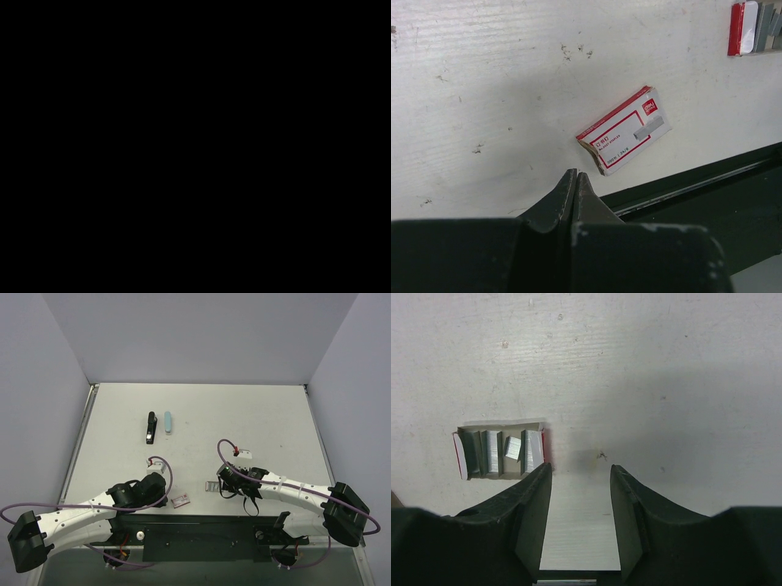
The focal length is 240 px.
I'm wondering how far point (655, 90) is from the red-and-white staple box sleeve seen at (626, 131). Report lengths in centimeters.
About 3.6 cm apart.
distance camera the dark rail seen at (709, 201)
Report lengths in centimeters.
Close to 24.7 cm.
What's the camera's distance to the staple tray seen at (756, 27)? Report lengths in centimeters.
18.8 cm, roughly.
